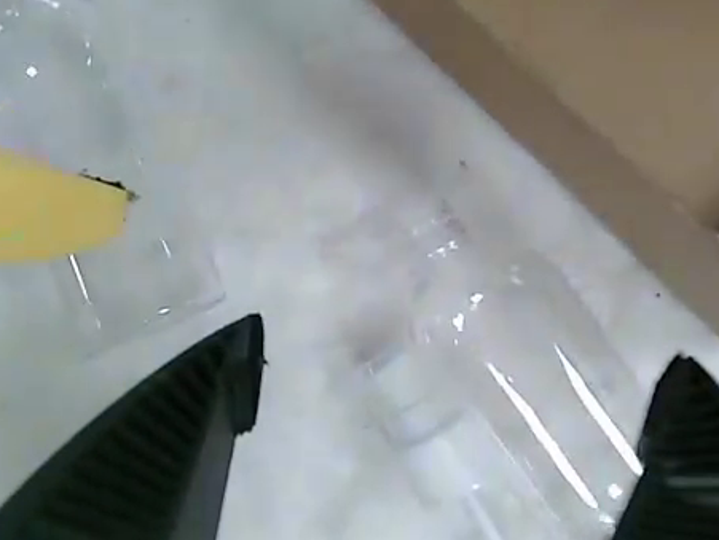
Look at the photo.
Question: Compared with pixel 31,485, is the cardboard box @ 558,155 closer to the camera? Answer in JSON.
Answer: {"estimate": false}

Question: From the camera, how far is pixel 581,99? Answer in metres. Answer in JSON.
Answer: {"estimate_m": 0.205}

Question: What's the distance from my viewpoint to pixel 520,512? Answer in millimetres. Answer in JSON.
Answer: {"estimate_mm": 202}

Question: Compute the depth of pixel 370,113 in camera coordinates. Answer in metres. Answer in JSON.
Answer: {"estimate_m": 0.207}

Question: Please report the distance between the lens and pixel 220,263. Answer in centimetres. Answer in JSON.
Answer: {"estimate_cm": 20.5}

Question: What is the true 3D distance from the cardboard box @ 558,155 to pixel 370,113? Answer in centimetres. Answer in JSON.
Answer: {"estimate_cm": 5.3}

